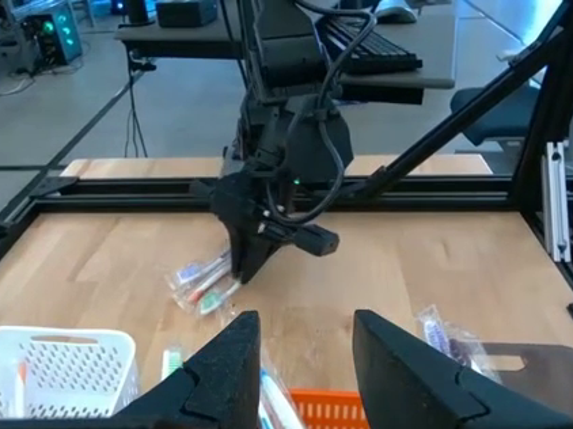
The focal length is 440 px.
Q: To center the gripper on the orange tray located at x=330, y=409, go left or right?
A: It's right for the orange tray located at x=330, y=409.
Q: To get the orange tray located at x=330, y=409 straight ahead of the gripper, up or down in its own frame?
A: It's down in the gripper's frame.
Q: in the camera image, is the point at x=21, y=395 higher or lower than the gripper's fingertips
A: In the camera image, the point at x=21, y=395 appears lower than the gripper's fingertips.
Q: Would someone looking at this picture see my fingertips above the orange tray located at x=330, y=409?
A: Yes.
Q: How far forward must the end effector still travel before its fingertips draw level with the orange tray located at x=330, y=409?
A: 0.187 m forward.
